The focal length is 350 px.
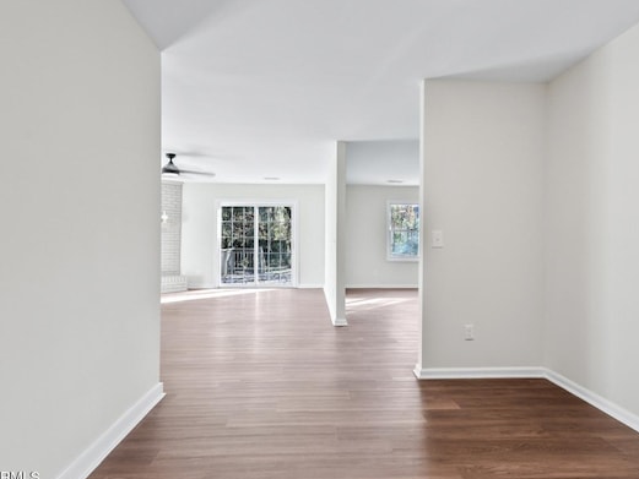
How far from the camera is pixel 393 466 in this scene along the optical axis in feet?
5.52

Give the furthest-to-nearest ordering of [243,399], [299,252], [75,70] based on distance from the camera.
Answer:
[299,252] → [243,399] → [75,70]

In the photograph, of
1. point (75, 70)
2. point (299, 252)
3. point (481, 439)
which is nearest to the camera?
point (75, 70)

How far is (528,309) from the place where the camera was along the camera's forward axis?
275 centimetres

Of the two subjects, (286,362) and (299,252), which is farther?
(299,252)

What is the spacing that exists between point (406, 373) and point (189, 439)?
1.70 metres

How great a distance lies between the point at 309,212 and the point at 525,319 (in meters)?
5.98

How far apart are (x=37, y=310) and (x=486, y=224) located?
2.78 m

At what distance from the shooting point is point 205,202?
27.0 ft

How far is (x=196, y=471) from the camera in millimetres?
1692

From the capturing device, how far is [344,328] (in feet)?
14.5

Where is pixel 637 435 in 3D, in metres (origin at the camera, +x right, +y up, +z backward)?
(1.77, -1.09, -1.90)

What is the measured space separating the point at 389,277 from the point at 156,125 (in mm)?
6912

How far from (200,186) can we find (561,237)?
24.0 feet

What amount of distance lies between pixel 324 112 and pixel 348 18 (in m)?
1.50

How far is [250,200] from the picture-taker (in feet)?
27.1

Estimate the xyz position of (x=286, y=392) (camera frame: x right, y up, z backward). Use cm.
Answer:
(-23, -109, -253)

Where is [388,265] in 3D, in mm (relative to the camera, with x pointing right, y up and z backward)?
(1674, -626, -8500)

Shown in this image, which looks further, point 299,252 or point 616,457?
point 299,252

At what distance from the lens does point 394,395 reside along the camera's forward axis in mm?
2466

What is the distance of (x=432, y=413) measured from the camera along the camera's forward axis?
2.19 meters

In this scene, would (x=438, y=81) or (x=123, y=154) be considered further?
(x=438, y=81)

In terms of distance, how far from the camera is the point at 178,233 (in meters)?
8.01
